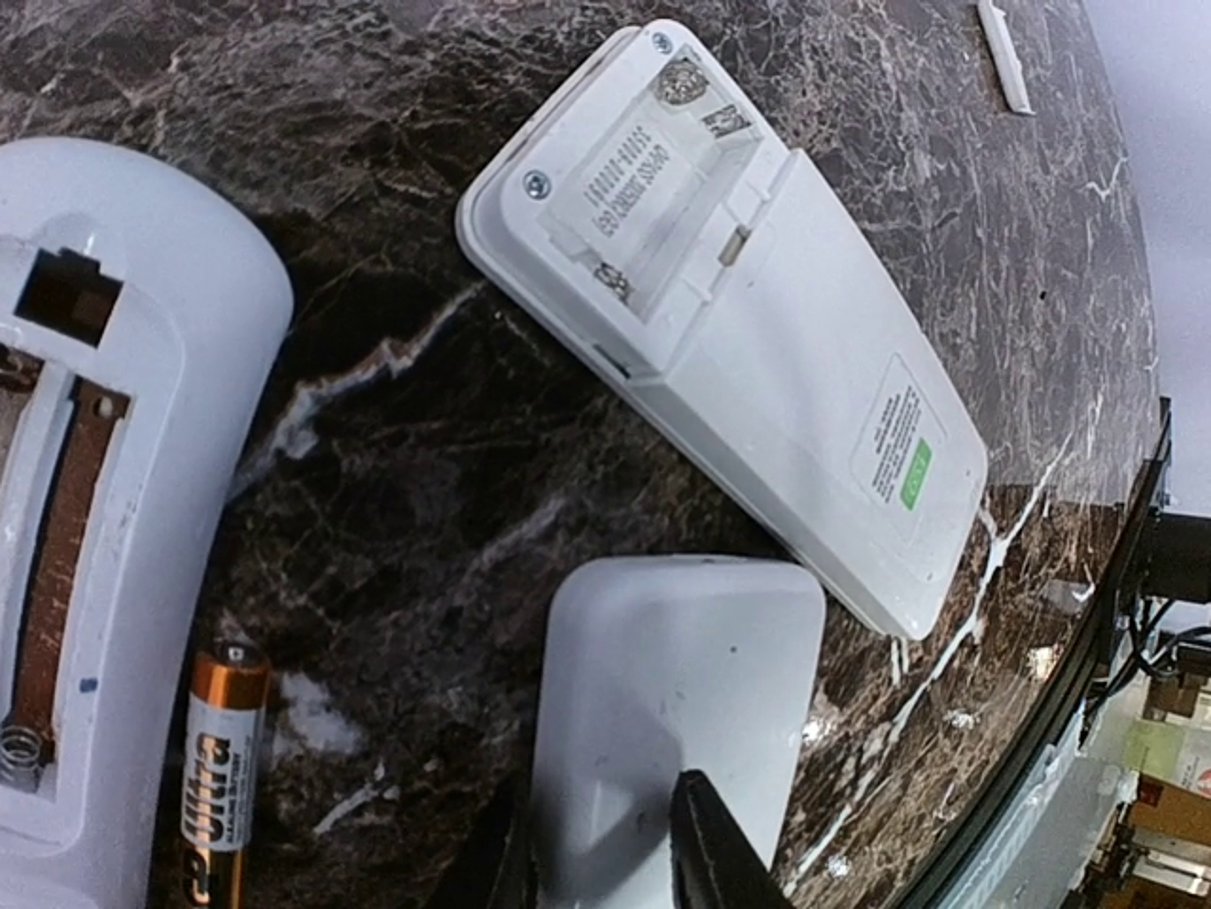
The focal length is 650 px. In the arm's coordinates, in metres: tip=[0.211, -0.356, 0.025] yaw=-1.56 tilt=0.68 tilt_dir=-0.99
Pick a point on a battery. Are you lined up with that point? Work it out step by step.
Battery: pixel (229, 690)
Going straight down, the gripper lands at: (605, 801)
Error right in the picture ≈ -0.051 m
Error up in the picture ≈ 0.029 m
Picture right, in the arm's axes = (cos(yaw), sin(yaw)) = (cos(-1.56), sin(-1.56)) = (0.011, -1.000)
Picture up, in the arm's axes = (-sin(yaw), cos(yaw)) = (1.000, 0.011)
Move = error right × picture right + error up × picture up = -0.051 × (0.011, -1.000) + 0.029 × (1.000, 0.011) = (0.028, 0.051) m
Goal = tip + move = (0.211, -0.356) + (0.028, 0.051) = (0.239, -0.305) m
Distance to move = √(0.028² + 0.051²) = 0.058 m
Lined up (within 0.02 m)? 0.058 ≥ 0.02, so no
